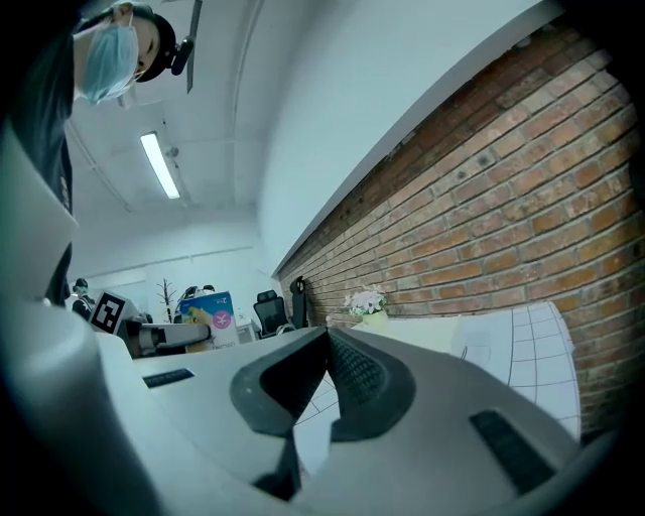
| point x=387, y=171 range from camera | 0.60 m |
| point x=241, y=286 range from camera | 2.76 m |
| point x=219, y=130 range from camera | 1.44 m |
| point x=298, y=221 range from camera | 1.18 m |
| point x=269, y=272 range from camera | 2.81 m |
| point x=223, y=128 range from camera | 1.44 m |
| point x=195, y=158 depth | 1.66 m |
